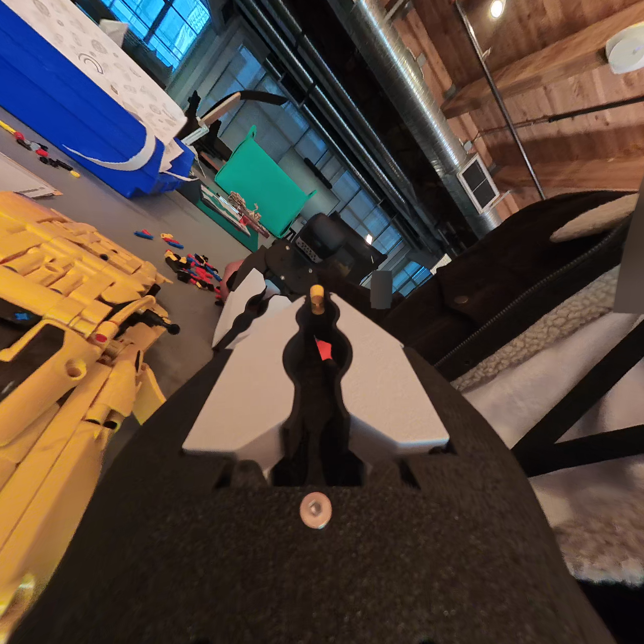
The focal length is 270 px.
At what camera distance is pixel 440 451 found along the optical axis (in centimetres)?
6.4

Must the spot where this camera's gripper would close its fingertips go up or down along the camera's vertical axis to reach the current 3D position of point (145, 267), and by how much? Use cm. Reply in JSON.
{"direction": "up", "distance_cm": 3.4}

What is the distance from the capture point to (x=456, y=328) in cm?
28.8

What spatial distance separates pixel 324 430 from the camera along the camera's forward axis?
0.932ft

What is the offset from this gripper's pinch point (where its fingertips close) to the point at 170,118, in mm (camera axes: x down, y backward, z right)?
(-368, -355, -284)

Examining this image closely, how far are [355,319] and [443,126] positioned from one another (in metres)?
4.122

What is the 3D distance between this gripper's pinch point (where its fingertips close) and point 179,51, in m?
7.308

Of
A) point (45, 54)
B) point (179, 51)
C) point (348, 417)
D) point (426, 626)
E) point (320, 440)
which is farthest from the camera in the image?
point (179, 51)

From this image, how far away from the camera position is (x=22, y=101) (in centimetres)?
33.9

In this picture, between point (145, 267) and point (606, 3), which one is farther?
point (606, 3)

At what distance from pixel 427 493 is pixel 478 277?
1.021 ft

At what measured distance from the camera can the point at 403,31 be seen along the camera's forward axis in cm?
321.8

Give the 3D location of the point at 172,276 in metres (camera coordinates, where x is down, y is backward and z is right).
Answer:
(-0.057, -0.339, -0.188)

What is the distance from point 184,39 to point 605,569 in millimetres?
7468

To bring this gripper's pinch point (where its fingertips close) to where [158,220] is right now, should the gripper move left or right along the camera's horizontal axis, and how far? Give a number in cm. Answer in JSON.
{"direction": "left", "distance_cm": 26.6}

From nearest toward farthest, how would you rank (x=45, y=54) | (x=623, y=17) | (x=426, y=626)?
(x=426, y=626)
(x=45, y=54)
(x=623, y=17)

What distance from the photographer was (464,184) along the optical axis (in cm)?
344.2

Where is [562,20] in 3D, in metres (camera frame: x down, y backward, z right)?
(-2.474, -2.218, 1.979)

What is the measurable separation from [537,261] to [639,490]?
7.93 inches

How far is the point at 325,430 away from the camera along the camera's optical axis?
0.285 meters

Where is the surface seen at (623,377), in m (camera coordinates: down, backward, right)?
(0.040, -0.198, 0.221)

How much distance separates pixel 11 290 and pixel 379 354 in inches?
5.59

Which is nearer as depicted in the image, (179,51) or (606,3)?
(606,3)

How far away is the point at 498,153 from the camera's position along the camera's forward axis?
12.588 feet

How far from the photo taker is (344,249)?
1352mm

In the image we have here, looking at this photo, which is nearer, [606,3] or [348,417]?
[348,417]

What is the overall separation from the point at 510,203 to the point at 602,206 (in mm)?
4853
